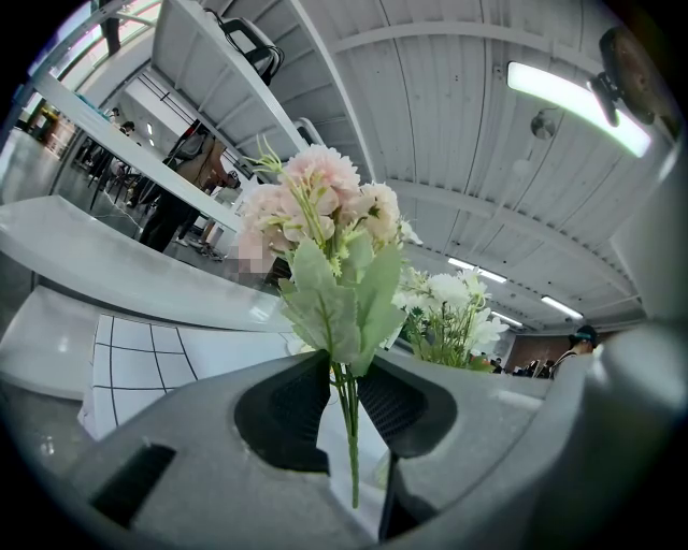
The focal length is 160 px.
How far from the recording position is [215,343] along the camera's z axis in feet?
0.895

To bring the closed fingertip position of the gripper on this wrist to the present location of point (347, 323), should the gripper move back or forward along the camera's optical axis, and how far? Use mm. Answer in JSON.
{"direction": "back", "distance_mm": 20}

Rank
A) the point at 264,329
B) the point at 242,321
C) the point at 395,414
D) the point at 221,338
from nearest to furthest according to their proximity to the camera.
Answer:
the point at 395,414
the point at 221,338
the point at 242,321
the point at 264,329

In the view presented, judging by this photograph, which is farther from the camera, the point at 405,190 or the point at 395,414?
the point at 405,190

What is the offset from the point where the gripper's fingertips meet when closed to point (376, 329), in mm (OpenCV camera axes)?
(12, -18, -18)

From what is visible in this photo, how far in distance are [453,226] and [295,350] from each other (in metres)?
3.139

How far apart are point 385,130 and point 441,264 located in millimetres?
3152

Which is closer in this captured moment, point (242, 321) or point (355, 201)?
point (355, 201)

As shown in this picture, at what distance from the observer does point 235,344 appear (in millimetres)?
313

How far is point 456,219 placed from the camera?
2.332 metres

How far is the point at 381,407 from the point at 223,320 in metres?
0.757

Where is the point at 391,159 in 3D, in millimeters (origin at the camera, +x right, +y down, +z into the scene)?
(689, -1575, 1983)

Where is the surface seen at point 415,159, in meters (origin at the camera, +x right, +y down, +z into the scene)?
(0.951, -1.464, 1.785)

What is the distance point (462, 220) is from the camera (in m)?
2.261

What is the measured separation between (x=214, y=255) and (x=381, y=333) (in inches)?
171.91

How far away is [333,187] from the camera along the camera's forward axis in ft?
0.350

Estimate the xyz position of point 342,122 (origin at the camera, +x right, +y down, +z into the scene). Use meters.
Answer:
(-0.004, -0.896, 0.781)

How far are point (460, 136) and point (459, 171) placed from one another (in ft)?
1.563

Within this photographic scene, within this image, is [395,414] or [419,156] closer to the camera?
[395,414]

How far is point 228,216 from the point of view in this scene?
1.563ft

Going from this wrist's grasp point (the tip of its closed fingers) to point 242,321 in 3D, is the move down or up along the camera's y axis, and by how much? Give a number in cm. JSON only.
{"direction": "down", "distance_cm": 19.3}

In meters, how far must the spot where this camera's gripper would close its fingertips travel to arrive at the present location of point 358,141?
1.163

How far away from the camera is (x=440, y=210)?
237.2cm

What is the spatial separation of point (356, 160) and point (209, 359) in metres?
1.315

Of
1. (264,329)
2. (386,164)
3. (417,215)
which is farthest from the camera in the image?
(417,215)

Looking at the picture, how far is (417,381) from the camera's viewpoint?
0.058 metres

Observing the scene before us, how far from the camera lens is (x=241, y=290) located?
1137 mm
